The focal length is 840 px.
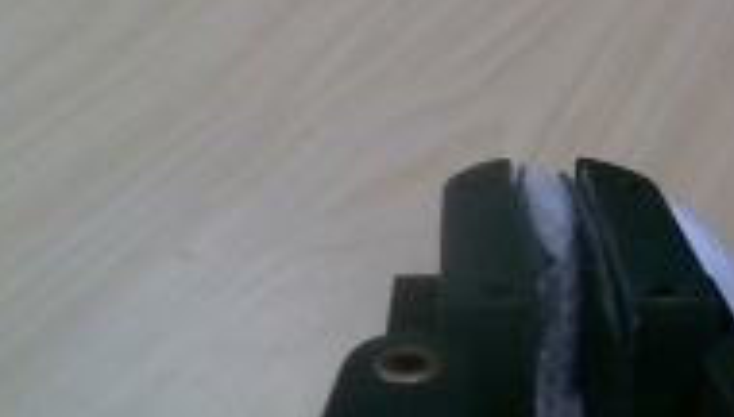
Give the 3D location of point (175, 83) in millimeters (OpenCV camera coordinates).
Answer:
(-58, -39, 268)

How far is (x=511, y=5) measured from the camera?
321 millimetres

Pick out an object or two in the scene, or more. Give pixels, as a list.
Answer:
- stitched hem [712, 268]

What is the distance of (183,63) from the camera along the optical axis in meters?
0.273

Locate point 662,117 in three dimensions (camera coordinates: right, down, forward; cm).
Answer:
(11.2, -3.4, 30.7)

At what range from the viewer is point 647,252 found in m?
0.084

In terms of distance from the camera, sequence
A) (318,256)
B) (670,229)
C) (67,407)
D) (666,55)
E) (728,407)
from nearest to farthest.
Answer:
(728,407) < (670,229) < (67,407) < (318,256) < (666,55)

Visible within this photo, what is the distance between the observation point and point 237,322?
0.230m

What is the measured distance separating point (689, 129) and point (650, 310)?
25.5 cm

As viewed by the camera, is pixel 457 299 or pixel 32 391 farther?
pixel 32 391

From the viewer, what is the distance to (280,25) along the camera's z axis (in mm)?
290

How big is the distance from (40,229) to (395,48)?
0.428 feet

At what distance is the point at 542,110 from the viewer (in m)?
0.296

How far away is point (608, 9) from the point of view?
1.095 ft

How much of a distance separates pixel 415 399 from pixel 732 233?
25.1 centimetres

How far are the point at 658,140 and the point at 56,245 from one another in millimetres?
204

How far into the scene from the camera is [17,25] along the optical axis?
0.875 ft

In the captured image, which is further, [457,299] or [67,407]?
[67,407]
